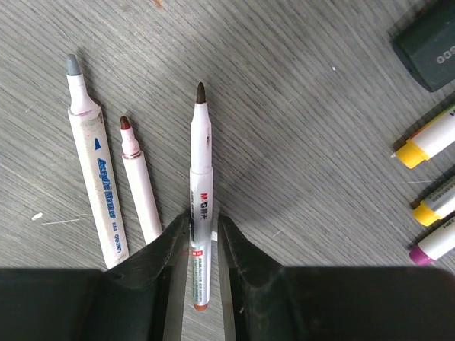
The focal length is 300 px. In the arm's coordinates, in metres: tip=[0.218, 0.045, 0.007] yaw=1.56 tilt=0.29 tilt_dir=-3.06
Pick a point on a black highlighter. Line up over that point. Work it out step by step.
Black highlighter: pixel (425, 45)
Going straight down, the gripper lands at: (202, 221)
Gap right in the image ~ 0.069 m
Gap up in the image ~ 0.083 m
Image right, in the arm's axes = (cos(yaw), sin(yaw)) = (cos(1.56), sin(1.56)) = (0.011, 1.000)
Image up, in the arm's axes = (-sin(yaw), cos(yaw)) = (-1.000, 0.011)
Move = gap right * image right + gap up * image up = 0.069 * (0.011, 1.000) + 0.083 * (-1.000, 0.011) = (-0.082, 0.070) m
Target = tip + move = (0.218, 0.045) + (-0.082, 0.070) = (0.136, 0.115) m
Length of the move = sqrt((-0.082)**2 + 0.070**2) = 0.108 m
Lined up before the move (within 0.02 m)? 0.108 >= 0.02, so no
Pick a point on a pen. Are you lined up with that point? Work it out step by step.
Pen: pixel (133, 159)
Going straight down, the gripper lands at: (202, 221)
Gap right in the image ~ -0.027 m
Gap up in the image ~ 0.039 m
Image right, in the arm's axes = (cos(yaw), sin(yaw)) = (cos(1.56), sin(1.56)) = (0.011, 1.000)
Image up, in the arm's axes = (-sin(yaw), cos(yaw)) = (-1.000, 0.011)
Move = gap right * image right + gap up * image up = -0.027 * (0.011, 1.000) + 0.039 * (-1.000, 0.011) = (-0.039, -0.027) m
Target = tip + move = (0.218, 0.045) + (-0.039, -0.027) = (0.179, 0.018) m
Length of the move = sqrt((-0.039)**2 + (-0.027)**2) = 0.047 m
Lined up (within 0.02 m)? 0.047 >= 0.02, so no
